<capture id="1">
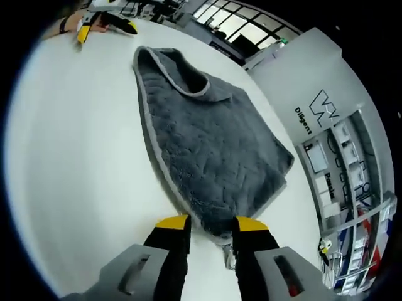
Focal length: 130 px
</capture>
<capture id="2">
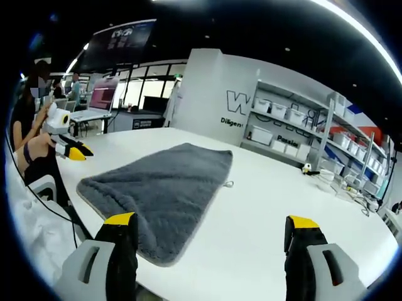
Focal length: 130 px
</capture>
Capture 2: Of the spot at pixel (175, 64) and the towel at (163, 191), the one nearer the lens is the towel at (163, 191).
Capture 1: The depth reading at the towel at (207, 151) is 0.16 meters.
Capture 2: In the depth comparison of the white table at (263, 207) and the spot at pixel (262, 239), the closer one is the spot at pixel (262, 239).
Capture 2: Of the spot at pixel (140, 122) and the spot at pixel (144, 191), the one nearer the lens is the spot at pixel (144, 191).
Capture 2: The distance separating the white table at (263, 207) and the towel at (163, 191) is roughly 0.31 meters.
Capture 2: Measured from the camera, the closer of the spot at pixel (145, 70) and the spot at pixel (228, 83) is the spot at pixel (228, 83).
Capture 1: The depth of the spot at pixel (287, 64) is 1.66 meters.
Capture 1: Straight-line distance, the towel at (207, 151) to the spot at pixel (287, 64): 2.66 meters.
